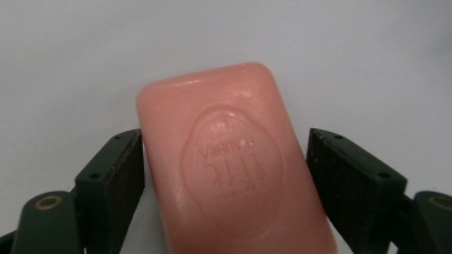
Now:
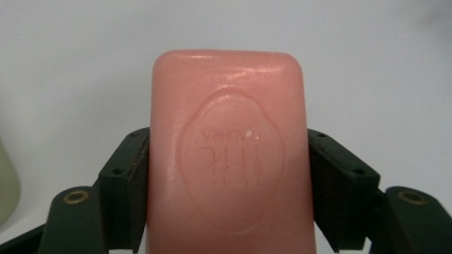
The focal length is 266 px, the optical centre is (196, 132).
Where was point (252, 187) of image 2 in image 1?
moved
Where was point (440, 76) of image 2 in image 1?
out of view
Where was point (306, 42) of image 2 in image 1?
hidden
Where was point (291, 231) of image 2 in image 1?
moved
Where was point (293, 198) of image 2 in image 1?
moved
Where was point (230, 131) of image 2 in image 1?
moved
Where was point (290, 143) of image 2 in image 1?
moved
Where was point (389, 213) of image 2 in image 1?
on the gripper
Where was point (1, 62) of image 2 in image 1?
out of view
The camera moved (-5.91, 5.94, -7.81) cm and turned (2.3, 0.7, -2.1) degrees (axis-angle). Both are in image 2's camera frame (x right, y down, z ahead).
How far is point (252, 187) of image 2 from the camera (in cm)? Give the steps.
In image 1: it moved, so can't triangulate
Depth: about 7.8 cm
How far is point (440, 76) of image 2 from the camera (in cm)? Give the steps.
In image 1: out of view, so can't triangulate
Depth: about 19.9 cm
